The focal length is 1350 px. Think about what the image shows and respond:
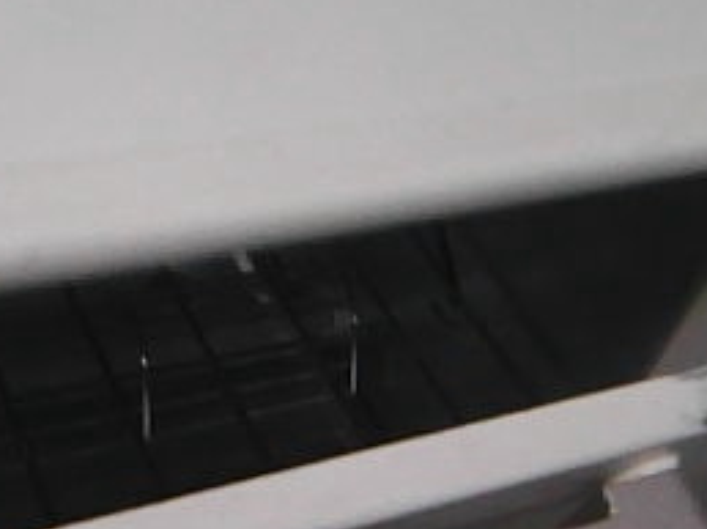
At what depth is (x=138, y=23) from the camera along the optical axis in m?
0.157

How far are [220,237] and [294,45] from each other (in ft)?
0.111

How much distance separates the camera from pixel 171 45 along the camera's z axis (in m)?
0.155

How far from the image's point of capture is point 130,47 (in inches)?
6.03

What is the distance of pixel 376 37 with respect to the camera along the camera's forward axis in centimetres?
16.7

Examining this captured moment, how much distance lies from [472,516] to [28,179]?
2.49 inches

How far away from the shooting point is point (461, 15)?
0.572ft

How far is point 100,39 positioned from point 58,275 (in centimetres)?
3.5

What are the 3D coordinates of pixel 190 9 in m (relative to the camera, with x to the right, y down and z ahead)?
(-0.019, -0.030, 0.162)

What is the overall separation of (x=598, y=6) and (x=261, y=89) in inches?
2.09

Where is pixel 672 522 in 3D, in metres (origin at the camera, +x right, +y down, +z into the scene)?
(0.037, 0.030, 0.160)

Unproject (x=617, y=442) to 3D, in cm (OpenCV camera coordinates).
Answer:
(3.1, 2.1, 16.4)

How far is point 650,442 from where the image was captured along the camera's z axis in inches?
6.54

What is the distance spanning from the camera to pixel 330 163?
0.485 ft

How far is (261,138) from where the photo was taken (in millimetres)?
148

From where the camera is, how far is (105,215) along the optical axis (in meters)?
0.134
